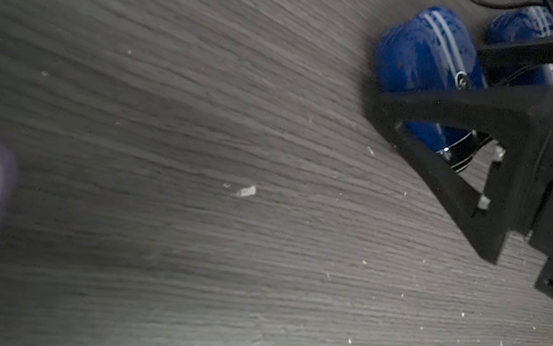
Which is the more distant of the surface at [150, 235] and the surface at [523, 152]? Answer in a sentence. The surface at [150, 235], it's more distant.
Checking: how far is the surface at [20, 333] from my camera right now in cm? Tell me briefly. Approximately 12.4 cm.
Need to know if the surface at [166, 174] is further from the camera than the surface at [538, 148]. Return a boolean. true
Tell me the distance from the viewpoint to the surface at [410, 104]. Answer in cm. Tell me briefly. Roughly 14.8 cm from the viewpoint.
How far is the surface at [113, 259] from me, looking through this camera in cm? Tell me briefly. Somewhere near 13.3 cm.
